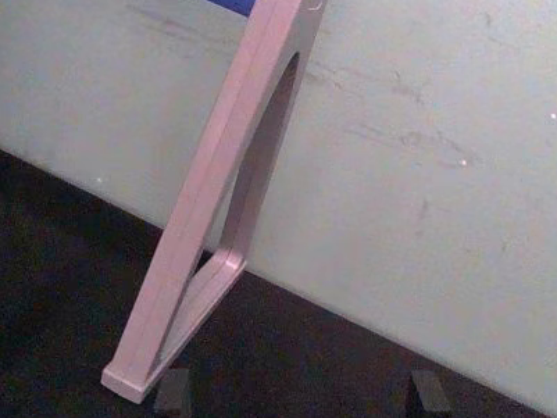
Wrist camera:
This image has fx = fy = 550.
### From the camera's point of view, is the point at (x=321, y=322) more than 30 cm away? True or false?
True.

### What depth would a depth sensor at the camera report for the point at (x=357, y=160) in cm?
Around 40.0 cm.

### How far apart are the point at (x=357, y=160) and the point at (x=27, y=142) in real space, point to point in cm?
28.7 cm

### the point at (x=27, y=142) further from lens than the point at (x=313, y=75)
True or false?
True.

### Depth to the point at (x=364, y=260), please. Measure in cm.
Depth: 42.4 cm.

### Range to the point at (x=354, y=236) in cm?
Estimated at 42.0 cm.

